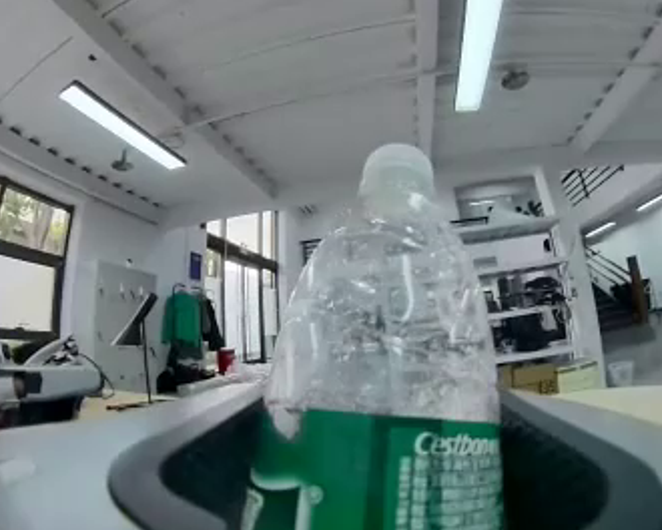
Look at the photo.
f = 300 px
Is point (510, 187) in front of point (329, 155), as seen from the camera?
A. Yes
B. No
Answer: B.
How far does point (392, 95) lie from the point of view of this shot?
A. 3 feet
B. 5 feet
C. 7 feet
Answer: C.
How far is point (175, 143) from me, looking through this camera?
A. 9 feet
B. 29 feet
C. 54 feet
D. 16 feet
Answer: A.
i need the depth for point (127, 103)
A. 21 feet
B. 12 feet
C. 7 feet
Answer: C.
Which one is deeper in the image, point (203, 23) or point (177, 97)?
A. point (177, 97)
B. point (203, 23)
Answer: A.
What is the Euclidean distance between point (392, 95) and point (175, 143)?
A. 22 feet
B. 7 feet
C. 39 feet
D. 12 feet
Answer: B.
